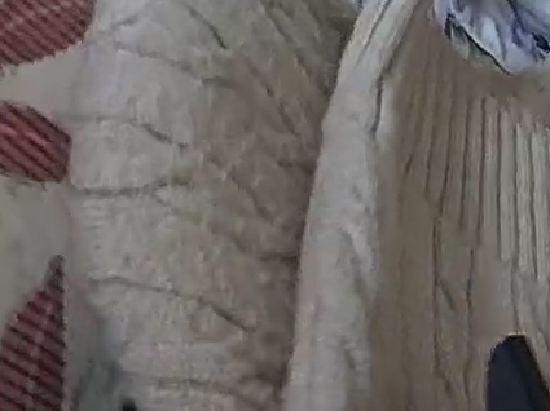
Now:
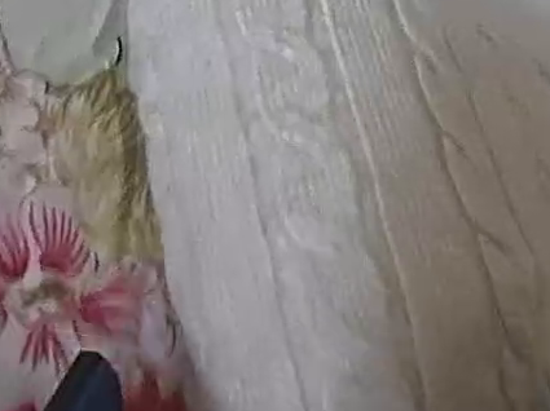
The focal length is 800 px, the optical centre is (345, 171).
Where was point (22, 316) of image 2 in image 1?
out of view
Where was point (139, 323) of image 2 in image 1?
out of view
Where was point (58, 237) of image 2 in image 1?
out of view
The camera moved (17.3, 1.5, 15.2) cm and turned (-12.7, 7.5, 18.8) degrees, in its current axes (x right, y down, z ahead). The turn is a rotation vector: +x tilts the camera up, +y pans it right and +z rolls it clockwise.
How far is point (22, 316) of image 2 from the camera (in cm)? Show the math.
Match in image 1: out of view, so can't triangulate
Depth: about 13.0 cm
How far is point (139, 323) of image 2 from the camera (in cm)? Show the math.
Match in image 1: out of view, so can't triangulate
Depth: about 14.8 cm
